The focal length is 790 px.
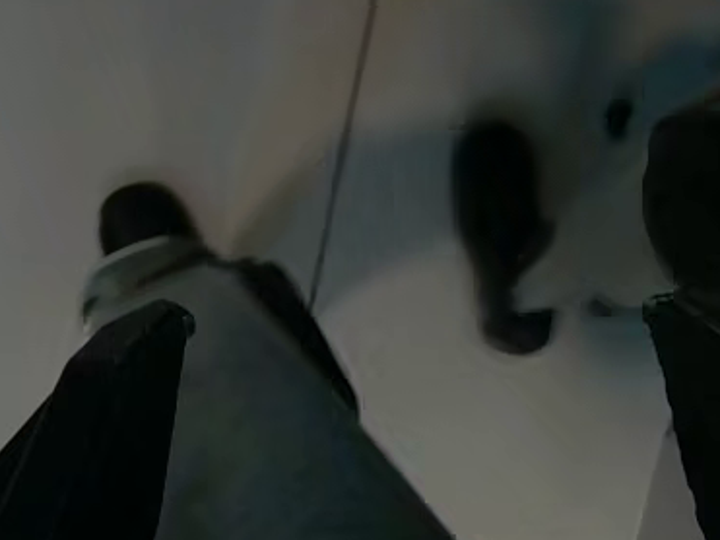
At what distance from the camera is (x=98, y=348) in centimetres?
9.3

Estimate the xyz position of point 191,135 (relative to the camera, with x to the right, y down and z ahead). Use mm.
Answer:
(-132, -105, 608)

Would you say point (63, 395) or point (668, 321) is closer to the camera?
point (63, 395)

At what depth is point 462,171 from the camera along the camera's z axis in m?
0.646

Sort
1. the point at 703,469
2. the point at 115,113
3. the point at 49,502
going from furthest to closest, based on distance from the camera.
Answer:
the point at 115,113
the point at 703,469
the point at 49,502

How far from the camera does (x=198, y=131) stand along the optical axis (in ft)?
1.994

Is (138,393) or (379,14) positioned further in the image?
(379,14)

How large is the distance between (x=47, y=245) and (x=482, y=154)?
35.4 centimetres

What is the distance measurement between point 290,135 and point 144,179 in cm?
11.9

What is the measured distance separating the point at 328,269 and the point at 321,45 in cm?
17.9

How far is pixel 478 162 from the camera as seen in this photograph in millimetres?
645

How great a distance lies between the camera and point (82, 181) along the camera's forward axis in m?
0.603

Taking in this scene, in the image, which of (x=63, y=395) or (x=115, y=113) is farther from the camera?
(x=115, y=113)

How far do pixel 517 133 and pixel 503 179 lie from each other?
1.56 inches

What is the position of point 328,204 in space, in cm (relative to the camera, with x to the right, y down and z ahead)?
(-2.5, -5.3, 63.7)

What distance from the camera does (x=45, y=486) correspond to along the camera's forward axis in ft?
0.243

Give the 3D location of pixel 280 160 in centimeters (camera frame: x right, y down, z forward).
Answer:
(-6.3, -8.7, 62.2)

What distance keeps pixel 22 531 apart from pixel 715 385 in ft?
0.256

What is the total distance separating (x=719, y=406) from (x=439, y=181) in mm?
559

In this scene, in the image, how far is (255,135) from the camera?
61.5 cm

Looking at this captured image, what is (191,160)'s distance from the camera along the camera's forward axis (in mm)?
612

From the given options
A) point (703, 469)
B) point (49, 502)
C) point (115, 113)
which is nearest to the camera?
point (49, 502)

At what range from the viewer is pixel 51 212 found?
604 millimetres
